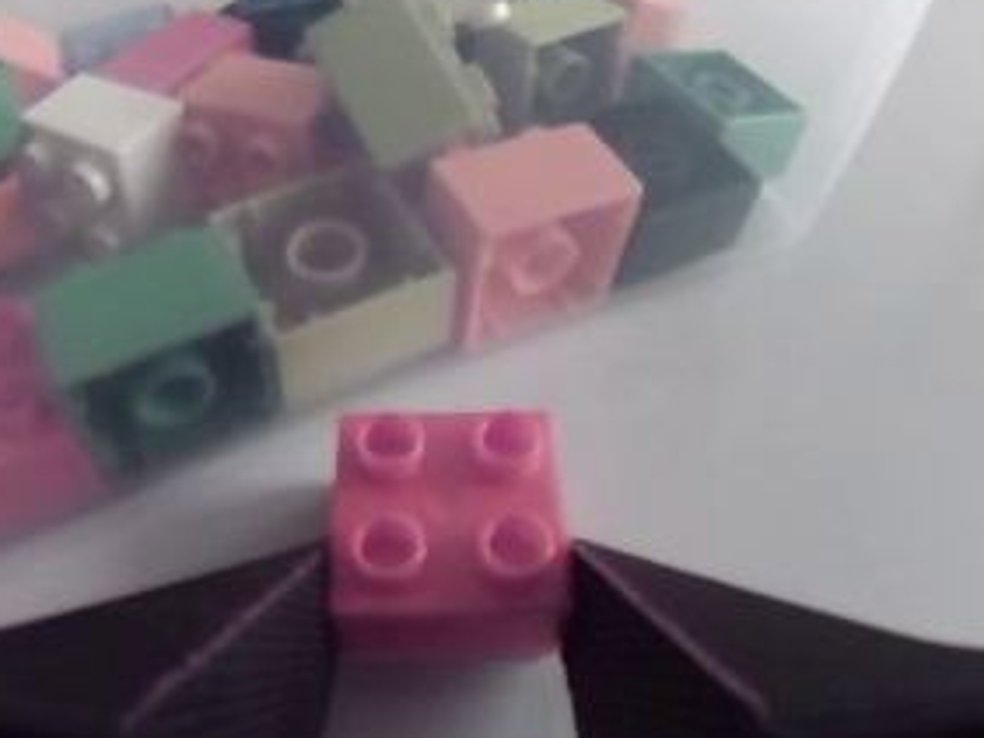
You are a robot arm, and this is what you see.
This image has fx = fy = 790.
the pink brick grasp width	31 millimeters
